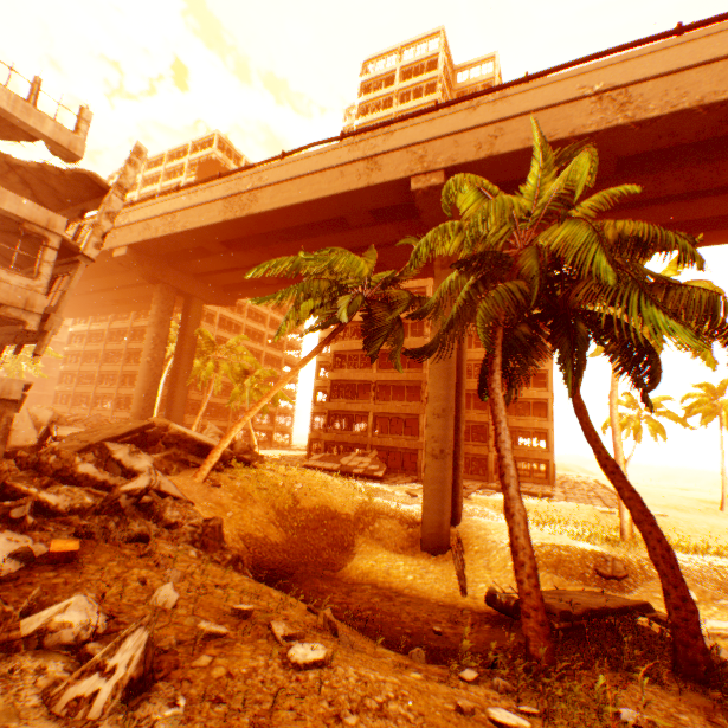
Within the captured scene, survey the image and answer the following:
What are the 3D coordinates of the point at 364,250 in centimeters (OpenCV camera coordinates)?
(-2, -791, 2624)

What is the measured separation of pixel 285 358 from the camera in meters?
64.2

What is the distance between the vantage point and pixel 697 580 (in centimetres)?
1518

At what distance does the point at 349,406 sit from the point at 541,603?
3020 cm

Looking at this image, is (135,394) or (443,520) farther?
(135,394)

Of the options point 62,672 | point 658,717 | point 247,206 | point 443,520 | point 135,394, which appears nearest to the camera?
point 62,672

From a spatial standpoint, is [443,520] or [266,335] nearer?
[443,520]

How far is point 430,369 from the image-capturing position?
19.8 m

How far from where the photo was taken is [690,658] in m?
6.84

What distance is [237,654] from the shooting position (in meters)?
4.53

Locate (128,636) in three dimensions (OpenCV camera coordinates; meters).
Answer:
(-2.32, 2.67, 3.72)

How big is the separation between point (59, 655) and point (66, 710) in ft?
3.28

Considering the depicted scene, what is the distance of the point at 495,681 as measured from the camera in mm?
5300

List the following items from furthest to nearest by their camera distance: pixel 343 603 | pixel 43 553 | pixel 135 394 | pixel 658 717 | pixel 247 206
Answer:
pixel 135 394
pixel 247 206
pixel 343 603
pixel 43 553
pixel 658 717

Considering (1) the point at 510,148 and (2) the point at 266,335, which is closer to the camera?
(1) the point at 510,148

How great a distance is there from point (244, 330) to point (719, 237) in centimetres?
5062

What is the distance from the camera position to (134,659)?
3554 mm

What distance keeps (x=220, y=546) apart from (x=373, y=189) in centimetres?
1739

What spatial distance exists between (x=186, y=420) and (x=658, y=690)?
159 ft

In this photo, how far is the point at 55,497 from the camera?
25.6 feet

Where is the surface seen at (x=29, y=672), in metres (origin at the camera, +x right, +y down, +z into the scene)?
(-3.27, 3.01, 3.68)

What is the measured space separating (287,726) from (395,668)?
222 centimetres

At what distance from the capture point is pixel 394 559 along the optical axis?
16.6 metres
